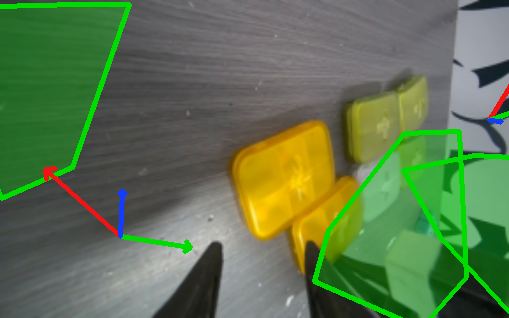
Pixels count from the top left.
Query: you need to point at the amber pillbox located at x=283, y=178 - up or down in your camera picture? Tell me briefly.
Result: Up, in the image.
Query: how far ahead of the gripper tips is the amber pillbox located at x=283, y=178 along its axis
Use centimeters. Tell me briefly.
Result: Approx. 5.1 centimetres.
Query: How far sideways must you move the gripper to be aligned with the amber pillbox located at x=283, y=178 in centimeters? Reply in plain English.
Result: For the amber pillbox located at x=283, y=178: 1.9 centimetres to the right.
